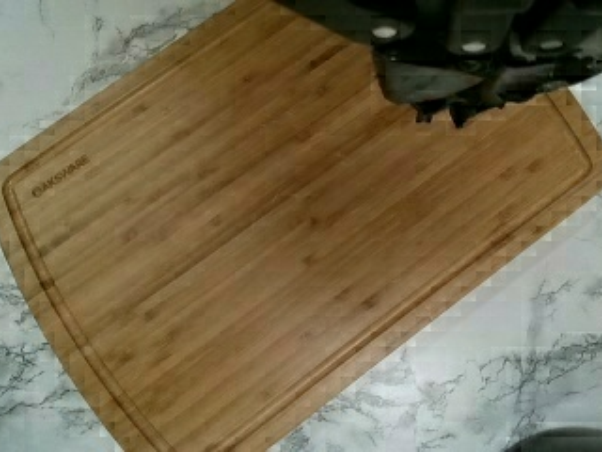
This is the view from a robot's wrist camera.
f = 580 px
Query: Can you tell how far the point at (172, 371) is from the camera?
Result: About 42.0 centimeters.
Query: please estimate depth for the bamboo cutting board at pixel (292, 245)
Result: I'd say 42.9 centimeters.
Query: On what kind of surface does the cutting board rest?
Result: The cutting board rests on a white surface with grey, marble-like veining.
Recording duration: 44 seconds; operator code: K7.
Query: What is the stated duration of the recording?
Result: The stated duration of the recording is 44 seconds.
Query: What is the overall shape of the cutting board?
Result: Roughly rectangular with curved ends
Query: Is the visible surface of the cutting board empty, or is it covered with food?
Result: The visible surface of the cutting board is empty.
